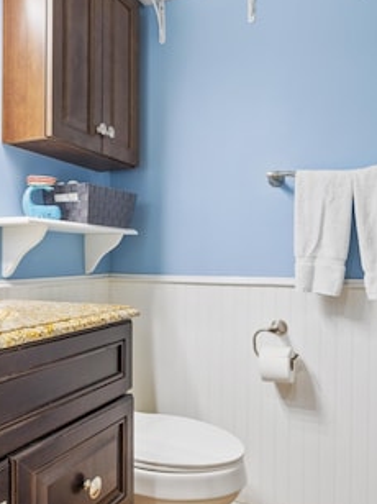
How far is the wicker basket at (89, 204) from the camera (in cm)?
167.8
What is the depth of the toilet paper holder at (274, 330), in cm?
177.0
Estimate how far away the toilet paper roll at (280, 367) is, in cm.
168.5
